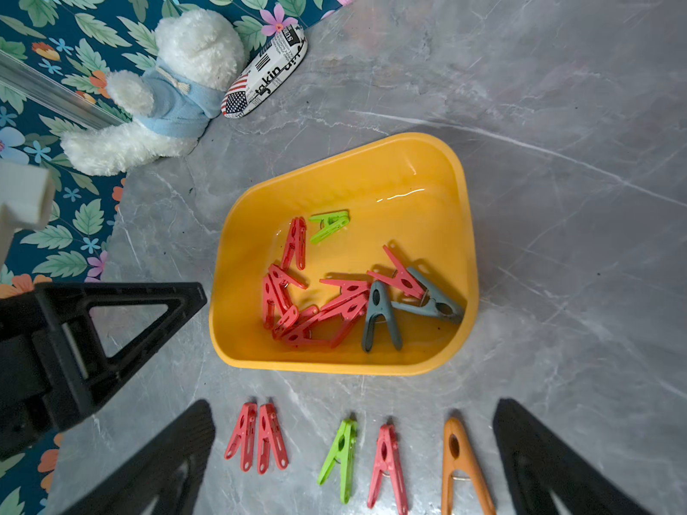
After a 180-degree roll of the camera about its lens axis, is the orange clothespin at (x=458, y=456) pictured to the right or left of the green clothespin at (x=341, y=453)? left
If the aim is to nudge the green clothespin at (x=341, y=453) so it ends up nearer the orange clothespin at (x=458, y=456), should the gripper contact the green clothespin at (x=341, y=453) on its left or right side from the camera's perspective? left
